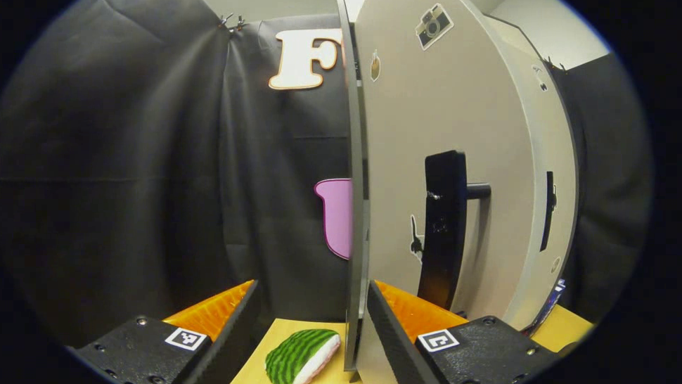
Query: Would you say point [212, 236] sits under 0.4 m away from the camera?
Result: No.
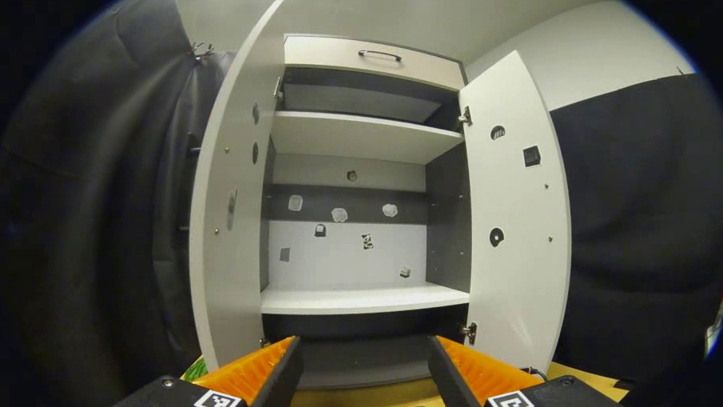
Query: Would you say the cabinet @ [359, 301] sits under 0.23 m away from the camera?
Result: No.
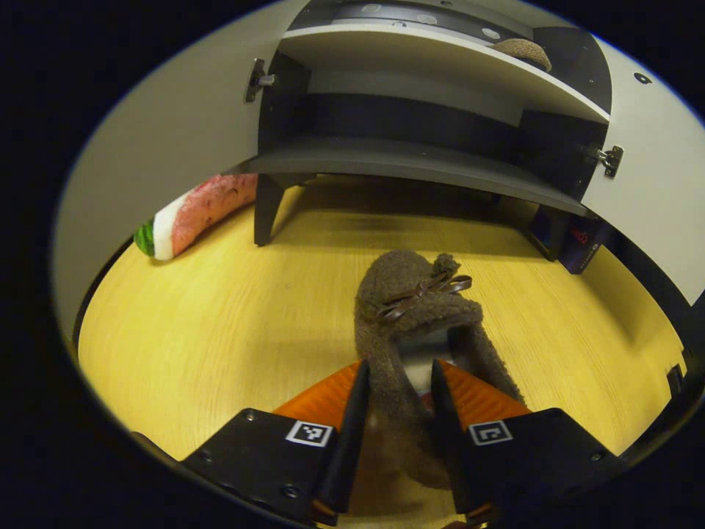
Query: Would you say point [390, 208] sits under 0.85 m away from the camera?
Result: Yes.
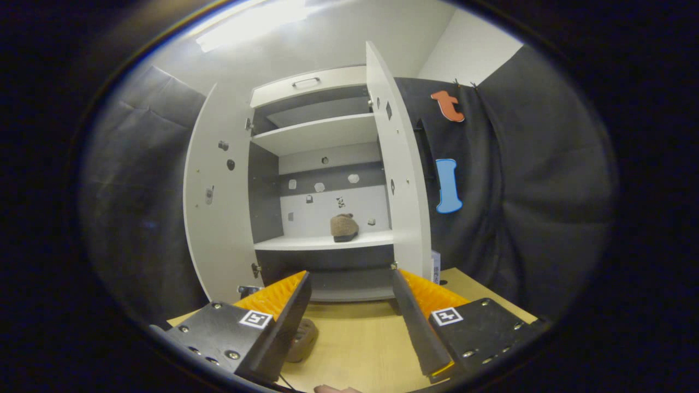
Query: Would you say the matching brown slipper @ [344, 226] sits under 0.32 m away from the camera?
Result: No.
